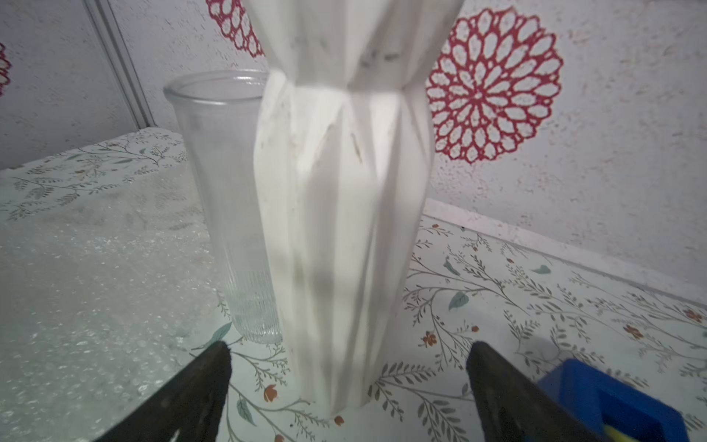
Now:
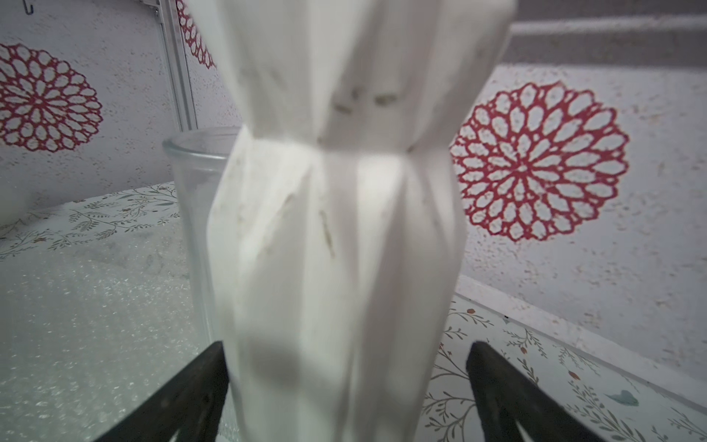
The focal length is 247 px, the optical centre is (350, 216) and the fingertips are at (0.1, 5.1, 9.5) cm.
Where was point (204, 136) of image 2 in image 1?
[193, 82]
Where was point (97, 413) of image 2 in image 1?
[136, 342]
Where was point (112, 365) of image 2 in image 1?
[134, 307]
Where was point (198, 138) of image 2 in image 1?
[189, 84]
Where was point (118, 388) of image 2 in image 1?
[148, 321]
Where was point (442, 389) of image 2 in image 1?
[415, 283]
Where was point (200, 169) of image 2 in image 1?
[200, 115]
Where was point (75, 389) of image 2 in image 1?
[107, 328]
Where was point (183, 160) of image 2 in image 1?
[185, 106]
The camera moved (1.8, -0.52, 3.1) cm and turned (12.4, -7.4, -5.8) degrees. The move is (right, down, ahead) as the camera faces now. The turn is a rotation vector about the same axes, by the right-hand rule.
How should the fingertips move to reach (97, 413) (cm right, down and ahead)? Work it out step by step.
Same point in image 1: (136, 342)
Lens distortion: small
With the camera's turn undone = (136, 342) rotated by (-12.4, 7.4, 5.8) degrees = (150, 377)
Shift in x = 150 - 97 = 53 px
Pixels from centre = 150 - 350 = -200 px
Depth = (focal length * move right - pixels from centre * move ahead) / shift = (247 * 1.8 - (-200) * 3.1) / 53 = (444.6 - (-620)) / 53 = 1064.6 / 53 = 20.1 cm
Right of the camera: about -20.6 cm
Down from the camera: about 15.0 cm
Offset = (right, down, depth) - fingertips = (-20.6, 15.0, 20.1) - (0.1, 5.1, 9.5) = (-20.7, 9.9, 10.6) cm
Between the fingers? no
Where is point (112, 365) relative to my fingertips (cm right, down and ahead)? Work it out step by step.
Same point in image 1: (134, 307)
Lens distortion: small
With the camera's turn undone = (134, 307) rotated by (-12.4, 7.4, 5.8) degrees = (158, 339)
Shift in x = 158 - 112 = 46 px
Pixels from centre = 158 - 350 = -192 px
Depth = (focal length * move right - pixels from centre * move ahead) / shift = (247 * 1.8 - (-192) * 3.1) / 46 = (444.6 - (-595.2)) / 46 = 1039.8 / 46 = 22.6 cm
Right of the camera: about -21.8 cm
Down from the camera: about 12.7 cm
Offset = (right, down, depth) - fingertips = (-21.8, 12.7, 22.6) - (0.1, 5.1, 9.5) = (-21.9, 7.6, 13.1) cm
Between the fingers? no
